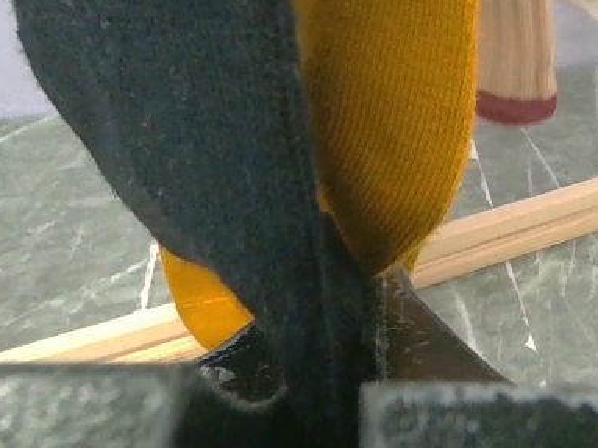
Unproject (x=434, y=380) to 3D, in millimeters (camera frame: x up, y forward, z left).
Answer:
(-17, 74, -15)

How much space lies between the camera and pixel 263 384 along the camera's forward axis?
77 millimetres

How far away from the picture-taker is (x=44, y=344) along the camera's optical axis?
364 mm

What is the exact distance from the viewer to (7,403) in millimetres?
36

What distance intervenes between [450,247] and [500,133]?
0.144m

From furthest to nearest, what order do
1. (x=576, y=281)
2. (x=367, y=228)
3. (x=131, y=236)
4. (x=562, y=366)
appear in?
(x=131, y=236) → (x=576, y=281) → (x=562, y=366) → (x=367, y=228)

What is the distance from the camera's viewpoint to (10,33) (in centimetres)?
51.9

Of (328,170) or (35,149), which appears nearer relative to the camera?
(328,170)

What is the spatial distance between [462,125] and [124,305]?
1.208 ft

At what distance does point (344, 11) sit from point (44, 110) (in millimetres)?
518

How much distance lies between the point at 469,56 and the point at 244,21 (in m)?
0.034

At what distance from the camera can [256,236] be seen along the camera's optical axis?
0.249 feet

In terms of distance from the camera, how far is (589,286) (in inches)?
15.48

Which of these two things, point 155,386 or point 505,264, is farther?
point 505,264

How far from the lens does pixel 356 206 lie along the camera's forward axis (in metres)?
0.100

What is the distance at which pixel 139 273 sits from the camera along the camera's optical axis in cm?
44.3

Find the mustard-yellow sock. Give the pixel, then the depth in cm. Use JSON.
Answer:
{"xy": [381, 24], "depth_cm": 8.7}

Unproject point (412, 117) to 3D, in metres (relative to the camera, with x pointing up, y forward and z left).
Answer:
(0.014, 0.089, -0.016)
